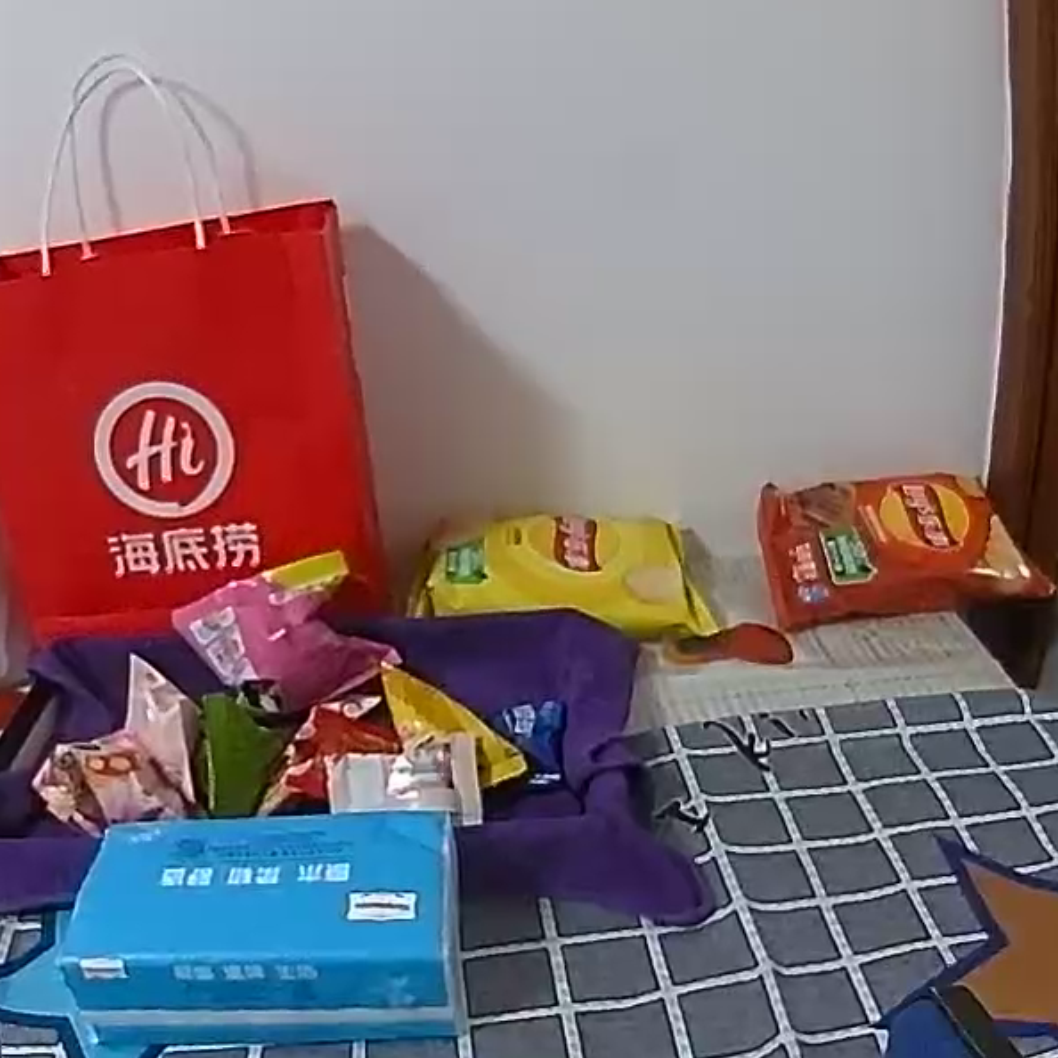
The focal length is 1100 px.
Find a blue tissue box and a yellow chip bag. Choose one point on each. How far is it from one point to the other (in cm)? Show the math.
Blue tissue box: pixel (309, 912), depth ≈ 41.2 cm
Yellow chip bag: pixel (624, 574), depth ≈ 68.2 cm
Gap in the image plane ≈ 22.6 cm
Depth gap = 68.2 − 41.2 = 27.0 cm
Distance = √(gap in the image plane² + depth gap²) = √(22.6² + 27.0²) = 35.2 cm
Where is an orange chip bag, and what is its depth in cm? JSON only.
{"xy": [912, 542], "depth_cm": 68.1}
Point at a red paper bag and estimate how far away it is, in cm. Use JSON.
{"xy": [159, 389], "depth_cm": 59.3}
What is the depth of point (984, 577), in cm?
66.6
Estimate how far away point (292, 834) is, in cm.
44.9
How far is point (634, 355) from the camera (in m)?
0.70
